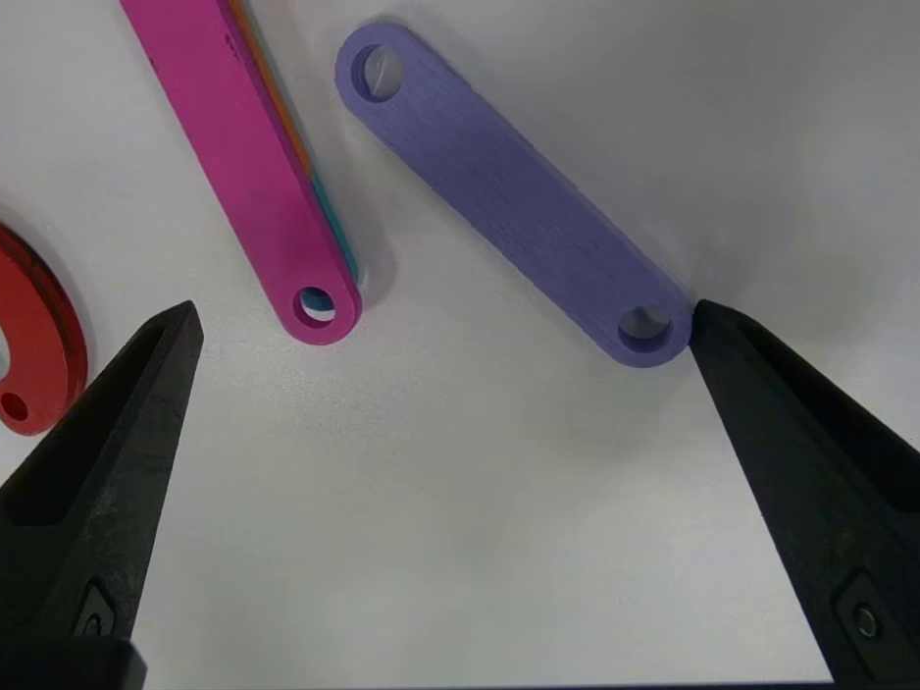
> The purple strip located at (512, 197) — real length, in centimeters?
8.9
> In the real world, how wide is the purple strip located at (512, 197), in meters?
0.019
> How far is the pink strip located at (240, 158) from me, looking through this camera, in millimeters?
129
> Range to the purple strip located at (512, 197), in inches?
4.8
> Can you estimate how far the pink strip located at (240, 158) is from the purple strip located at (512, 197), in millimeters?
56
